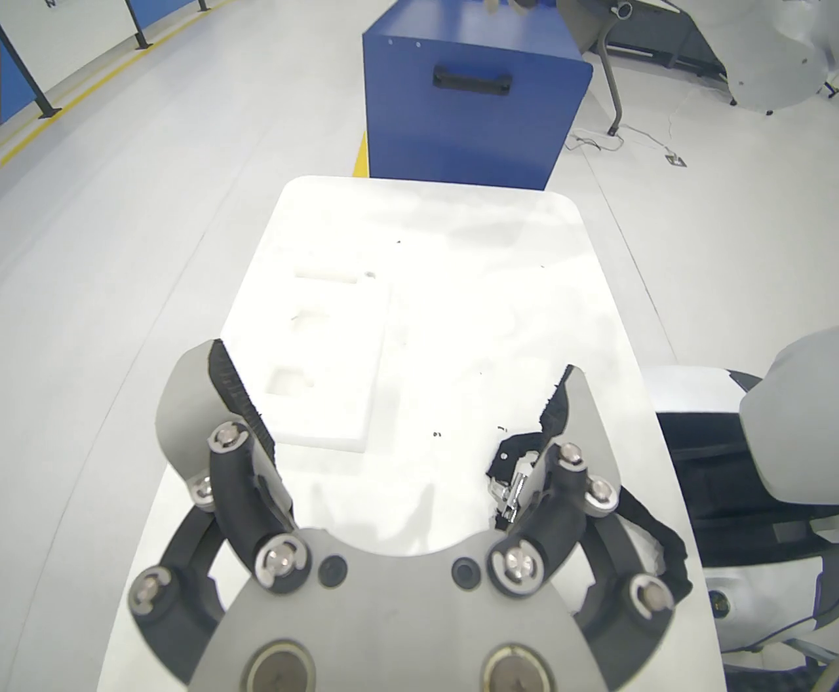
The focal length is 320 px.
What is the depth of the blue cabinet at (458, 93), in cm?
59.2
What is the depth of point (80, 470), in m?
0.92
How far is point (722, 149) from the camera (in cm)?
211.9
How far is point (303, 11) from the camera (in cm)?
332.1
